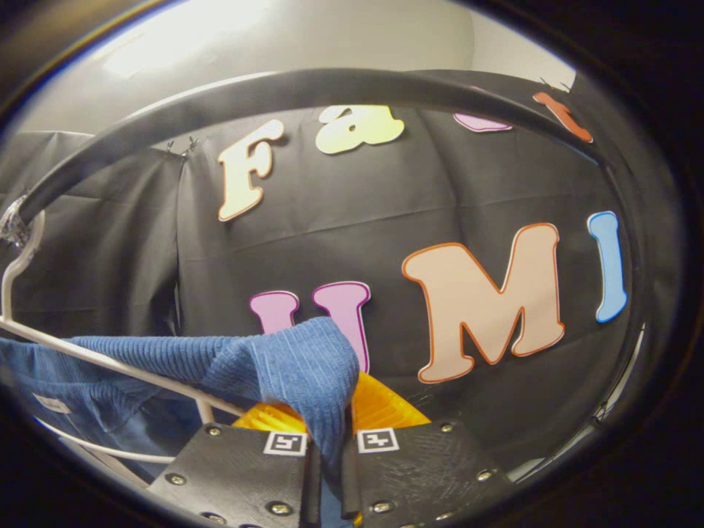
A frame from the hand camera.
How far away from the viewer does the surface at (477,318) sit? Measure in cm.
39.5 centimeters.

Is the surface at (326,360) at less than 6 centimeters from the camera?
No.

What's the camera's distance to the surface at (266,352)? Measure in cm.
10.8 centimeters.

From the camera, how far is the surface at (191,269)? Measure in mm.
606 millimeters.

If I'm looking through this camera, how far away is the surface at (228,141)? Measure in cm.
67.1 centimeters.

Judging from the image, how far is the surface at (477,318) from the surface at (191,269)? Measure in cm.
77.7 centimeters.

